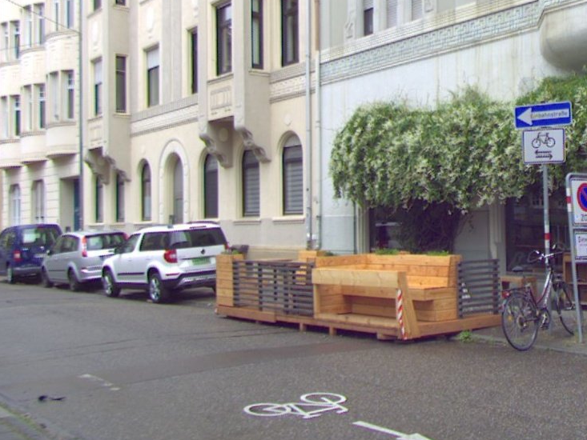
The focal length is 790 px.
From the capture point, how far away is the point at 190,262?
17905 mm

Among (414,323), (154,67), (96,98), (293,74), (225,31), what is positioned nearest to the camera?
(414,323)

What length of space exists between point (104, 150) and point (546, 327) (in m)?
21.5

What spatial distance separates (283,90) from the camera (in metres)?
20.4

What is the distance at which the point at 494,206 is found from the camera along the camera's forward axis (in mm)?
14411

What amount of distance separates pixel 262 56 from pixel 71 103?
14.7 meters

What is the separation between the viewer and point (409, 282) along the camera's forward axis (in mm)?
10355

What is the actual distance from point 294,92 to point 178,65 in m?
6.65

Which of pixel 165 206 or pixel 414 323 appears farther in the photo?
pixel 165 206

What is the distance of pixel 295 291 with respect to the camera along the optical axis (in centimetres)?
1233

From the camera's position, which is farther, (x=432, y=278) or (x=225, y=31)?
(x=225, y=31)

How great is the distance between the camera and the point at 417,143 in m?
14.0

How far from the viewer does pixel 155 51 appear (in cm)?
2737

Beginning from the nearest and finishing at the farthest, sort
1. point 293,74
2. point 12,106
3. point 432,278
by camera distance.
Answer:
point 432,278 → point 293,74 → point 12,106

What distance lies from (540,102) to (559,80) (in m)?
2.47

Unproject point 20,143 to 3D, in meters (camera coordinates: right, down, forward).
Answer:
(-12.03, -3.33, 37.71)

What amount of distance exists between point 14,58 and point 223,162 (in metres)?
21.6

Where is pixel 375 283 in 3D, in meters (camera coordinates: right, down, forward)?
(1.12, 0.83, 10.73)

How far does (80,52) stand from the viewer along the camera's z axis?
3042 cm

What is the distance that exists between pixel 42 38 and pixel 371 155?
23.8 metres

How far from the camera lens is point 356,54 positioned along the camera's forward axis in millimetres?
17808

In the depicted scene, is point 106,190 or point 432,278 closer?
point 432,278

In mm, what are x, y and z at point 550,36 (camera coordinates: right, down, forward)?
(4099, -2828, 12226)
